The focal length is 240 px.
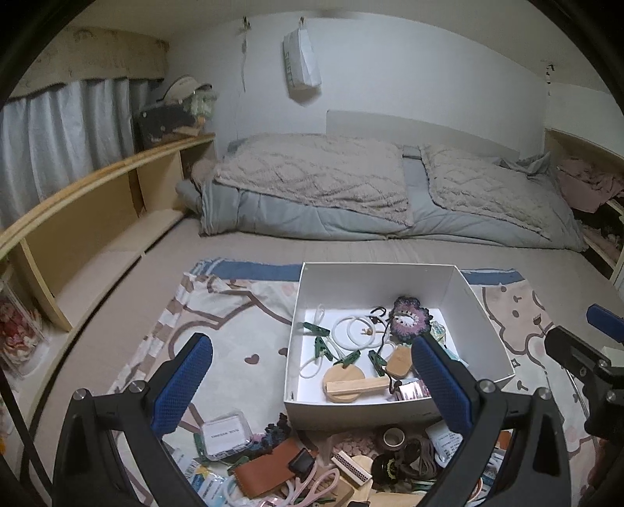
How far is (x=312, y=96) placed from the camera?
0.904m

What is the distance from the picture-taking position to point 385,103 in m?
0.892

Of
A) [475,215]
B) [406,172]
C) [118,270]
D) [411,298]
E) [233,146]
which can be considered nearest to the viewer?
[411,298]

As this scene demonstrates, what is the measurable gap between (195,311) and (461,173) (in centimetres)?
102.6

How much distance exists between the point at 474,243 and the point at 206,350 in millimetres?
945

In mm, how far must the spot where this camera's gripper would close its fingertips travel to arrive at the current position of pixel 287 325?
341

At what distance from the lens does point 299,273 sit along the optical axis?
57.4 cm

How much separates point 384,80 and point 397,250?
821 millimetres

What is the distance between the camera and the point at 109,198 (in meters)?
0.660

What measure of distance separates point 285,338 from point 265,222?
0.429 meters

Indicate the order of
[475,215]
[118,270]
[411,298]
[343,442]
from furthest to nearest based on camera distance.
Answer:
1. [475,215]
2. [118,270]
3. [411,298]
4. [343,442]

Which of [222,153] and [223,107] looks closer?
[223,107]

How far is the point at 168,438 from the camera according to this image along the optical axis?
235 millimetres

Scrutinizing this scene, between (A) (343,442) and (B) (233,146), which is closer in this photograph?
(A) (343,442)

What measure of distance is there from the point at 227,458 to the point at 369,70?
134.4cm

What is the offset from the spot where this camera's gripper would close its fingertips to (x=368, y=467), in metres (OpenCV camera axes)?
(0.074, 0.217, 0.084)

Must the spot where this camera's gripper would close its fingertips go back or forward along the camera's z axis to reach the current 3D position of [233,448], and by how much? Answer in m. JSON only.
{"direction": "forward", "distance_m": 0.096}

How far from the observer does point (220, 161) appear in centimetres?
84.5

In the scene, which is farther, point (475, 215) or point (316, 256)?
point (475, 215)

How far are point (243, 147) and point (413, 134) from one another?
78.8cm

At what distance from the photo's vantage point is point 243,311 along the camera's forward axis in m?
0.482

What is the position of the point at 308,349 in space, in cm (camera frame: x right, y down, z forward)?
(-0.3, 14.8, 41.1)

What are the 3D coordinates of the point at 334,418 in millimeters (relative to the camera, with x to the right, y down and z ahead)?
(29, 177, 240)

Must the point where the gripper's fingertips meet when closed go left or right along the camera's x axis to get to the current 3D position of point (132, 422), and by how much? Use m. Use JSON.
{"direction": "left", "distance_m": 0.053}

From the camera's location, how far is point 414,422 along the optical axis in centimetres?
25.9

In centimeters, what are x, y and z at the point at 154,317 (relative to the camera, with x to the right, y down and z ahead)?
(-34.3, 11.2, 44.0)

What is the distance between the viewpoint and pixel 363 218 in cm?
75.9
